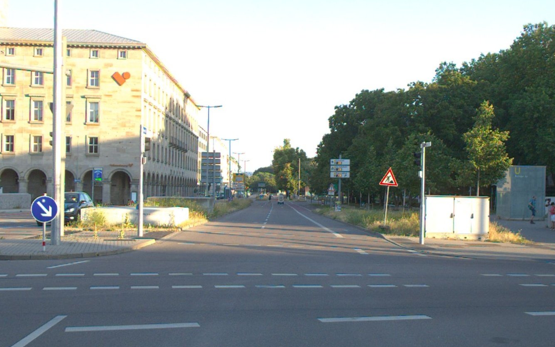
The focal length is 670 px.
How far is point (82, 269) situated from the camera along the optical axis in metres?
14.6

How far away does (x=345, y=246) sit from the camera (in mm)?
23287

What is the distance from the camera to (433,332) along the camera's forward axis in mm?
7926

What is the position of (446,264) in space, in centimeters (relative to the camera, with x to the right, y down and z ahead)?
(450, 231, 1771)

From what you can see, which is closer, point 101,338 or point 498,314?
point 101,338

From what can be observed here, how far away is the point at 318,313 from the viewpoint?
929 cm

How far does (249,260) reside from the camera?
17434mm

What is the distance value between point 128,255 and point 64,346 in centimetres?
1063

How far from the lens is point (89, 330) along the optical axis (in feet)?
26.3

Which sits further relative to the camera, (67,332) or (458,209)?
(458,209)

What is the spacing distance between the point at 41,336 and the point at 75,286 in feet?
13.8

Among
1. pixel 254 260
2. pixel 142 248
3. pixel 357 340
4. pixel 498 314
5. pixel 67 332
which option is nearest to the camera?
pixel 357 340

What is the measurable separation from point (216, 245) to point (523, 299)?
1252 cm

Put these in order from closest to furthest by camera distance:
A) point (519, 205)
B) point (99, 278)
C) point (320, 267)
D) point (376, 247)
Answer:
point (99, 278)
point (320, 267)
point (376, 247)
point (519, 205)

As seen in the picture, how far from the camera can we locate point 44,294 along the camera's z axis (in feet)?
35.7

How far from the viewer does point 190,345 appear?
23.7ft

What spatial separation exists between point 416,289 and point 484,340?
4.59 metres

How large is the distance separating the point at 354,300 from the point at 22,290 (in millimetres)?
5565

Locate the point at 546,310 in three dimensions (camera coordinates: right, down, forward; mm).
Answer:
(3897, 1898, 9607)

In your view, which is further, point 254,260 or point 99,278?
point 254,260

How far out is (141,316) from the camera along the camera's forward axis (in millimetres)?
9075

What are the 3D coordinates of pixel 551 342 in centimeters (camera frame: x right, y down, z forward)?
(307, 180, 741)

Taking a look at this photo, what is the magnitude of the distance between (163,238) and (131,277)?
10626 mm
